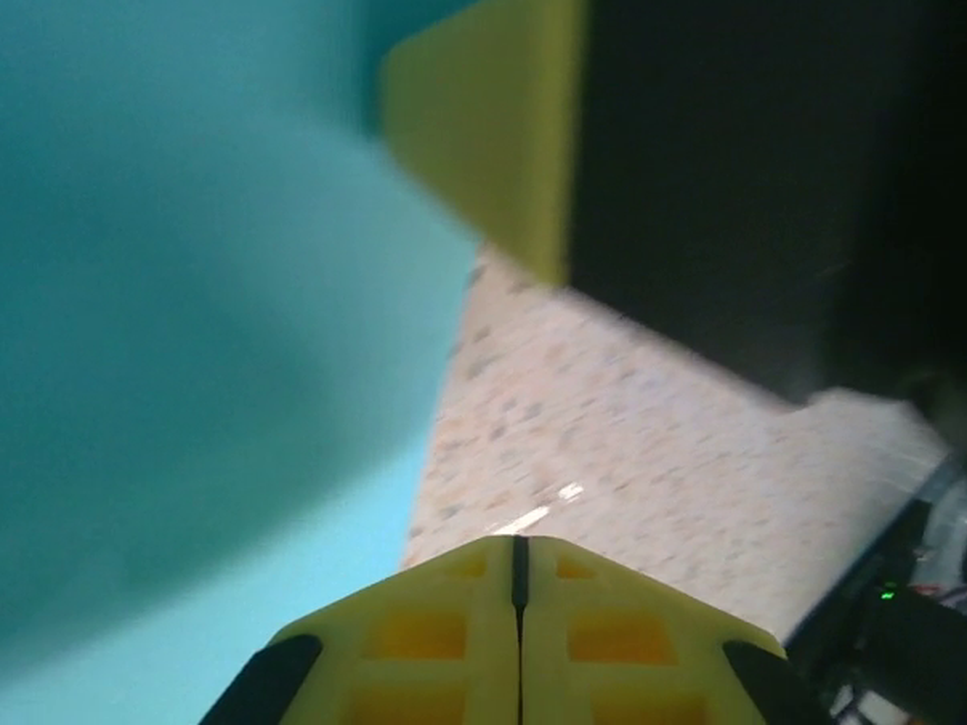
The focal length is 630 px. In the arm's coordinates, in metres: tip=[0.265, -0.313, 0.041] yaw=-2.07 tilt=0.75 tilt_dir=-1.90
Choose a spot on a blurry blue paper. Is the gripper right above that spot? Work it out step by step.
Blurry blue paper: at (161, 276)
Where the gripper would land: (402, 477)
Offset right in the image: about -0.033 m
Offset up in the image: about 0.044 m
Image right, in the arm's axes = (cos(yaw), sin(yaw)) = (cos(-2.07), sin(-2.07)) = (-0.479, -0.878)
Image up, in the arm's axes = (-sin(yaw), cos(yaw)) = (0.878, -0.479)
Move = offset right * image right + offset up * image up = -0.033 * (-0.479, -0.878) + 0.044 * (0.878, -0.479) = (0.054, 0.008) m
Target = tip + move = (0.265, -0.313) + (0.054, 0.008) = (0.319, -0.305) m
Distance to move = sqrt(0.054^2 + 0.008^2) = 0.055 m
Lined up (within 0.02 m)? 0.055 >= 0.02, so no
